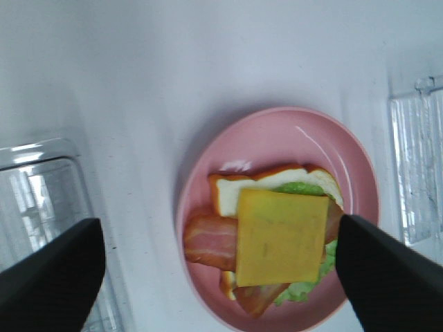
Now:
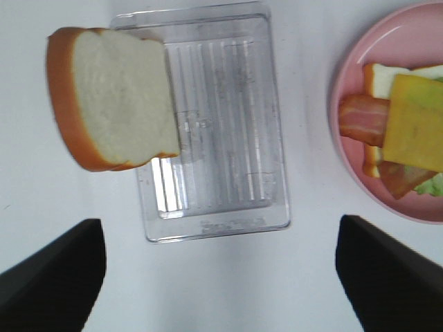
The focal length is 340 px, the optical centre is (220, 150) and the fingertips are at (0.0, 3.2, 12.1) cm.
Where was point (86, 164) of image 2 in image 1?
out of view
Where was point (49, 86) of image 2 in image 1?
out of view
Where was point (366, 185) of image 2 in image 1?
[219, 313]
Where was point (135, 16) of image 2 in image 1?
out of view
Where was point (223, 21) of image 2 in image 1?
out of view
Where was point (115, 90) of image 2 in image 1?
out of view
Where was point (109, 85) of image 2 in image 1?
out of view
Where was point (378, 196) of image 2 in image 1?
[233, 323]
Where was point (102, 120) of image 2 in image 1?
out of view
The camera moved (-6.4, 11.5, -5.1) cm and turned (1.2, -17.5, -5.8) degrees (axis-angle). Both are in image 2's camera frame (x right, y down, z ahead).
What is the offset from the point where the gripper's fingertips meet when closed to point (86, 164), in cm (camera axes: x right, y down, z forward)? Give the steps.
Match in image 1: out of view, so can't triangulate
Depth by eye ≈ 21.6 cm
Right of the camera = (x − centre x) × depth ÷ focal length = (86 − 220) × 21.6 ÷ 340 = -8.5 cm
Down from the camera = (y − centre y) × depth ÷ focal length = (164 − 150) × 21.6 ÷ 340 = 0.9 cm
From the fingertips = (right, down, depth) − fingertips = (-8.5, 0.9, 21.6) − (0.0, 3.2, 12.1) = (-8.5, -2.3, 9.5) cm
Would the fingertips close on that exact spot? no
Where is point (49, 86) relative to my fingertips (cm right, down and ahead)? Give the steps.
Match in image 1: out of view, so can't triangulate
Depth by eye ≈ 20.1 cm
Right of the camera = (x − centre x) × depth ÷ focal length = (49 − 220) × 20.1 ÷ 340 = -10.1 cm
Down from the camera = (y − centre y) × depth ÷ focal length = (86 − 150) × 20.1 ÷ 340 = -3.8 cm
From the fingertips = (right, down, depth) − fingertips = (-10.1, -3.8, 20.1) − (0.0, 3.2, 12.1) = (-10.1, -7.0, 8.0) cm
Would the fingertips close on that exact spot? no
